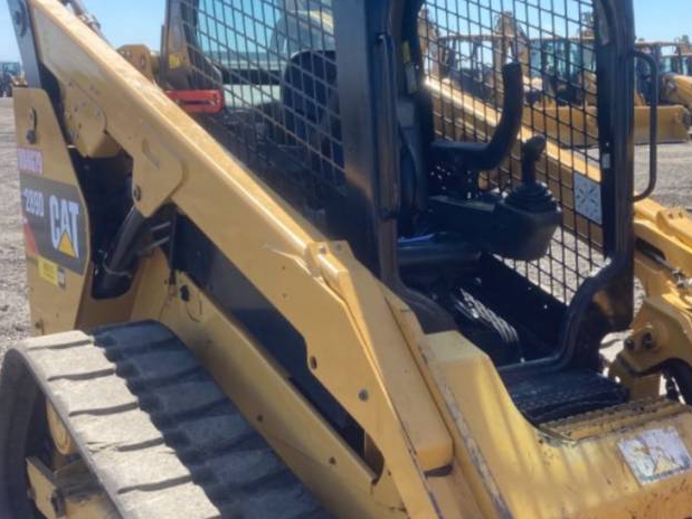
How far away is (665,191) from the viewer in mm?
13184

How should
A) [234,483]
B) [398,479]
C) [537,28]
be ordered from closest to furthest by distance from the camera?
[398,479] < [234,483] < [537,28]

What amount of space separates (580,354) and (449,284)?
1.59 ft

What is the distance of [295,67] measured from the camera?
2.85m

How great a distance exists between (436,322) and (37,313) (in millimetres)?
1875

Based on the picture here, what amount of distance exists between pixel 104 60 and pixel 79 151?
1.33 ft

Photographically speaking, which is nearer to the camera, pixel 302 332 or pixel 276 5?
pixel 302 332

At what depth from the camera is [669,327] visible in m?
2.87

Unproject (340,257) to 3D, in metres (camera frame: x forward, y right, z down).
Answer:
(2.39, -0.01, 0.00)

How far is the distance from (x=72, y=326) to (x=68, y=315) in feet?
0.15

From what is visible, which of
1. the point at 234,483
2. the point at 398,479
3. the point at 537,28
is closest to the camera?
the point at 398,479

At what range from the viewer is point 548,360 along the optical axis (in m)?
2.94

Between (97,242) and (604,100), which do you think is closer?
(604,100)

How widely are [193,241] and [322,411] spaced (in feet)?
2.39

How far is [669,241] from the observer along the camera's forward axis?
3034 millimetres

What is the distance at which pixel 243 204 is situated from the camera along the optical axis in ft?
8.46

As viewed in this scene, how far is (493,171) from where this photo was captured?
3147mm

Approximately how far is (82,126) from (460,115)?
1164 mm

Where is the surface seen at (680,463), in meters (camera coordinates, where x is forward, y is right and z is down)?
(2.41, 0.78, 0.47)

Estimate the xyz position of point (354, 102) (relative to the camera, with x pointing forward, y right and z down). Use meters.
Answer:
(2.56, 0.02, -0.37)

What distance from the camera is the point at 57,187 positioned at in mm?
3591

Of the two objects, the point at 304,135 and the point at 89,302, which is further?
the point at 89,302

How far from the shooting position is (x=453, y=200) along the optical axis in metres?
3.16
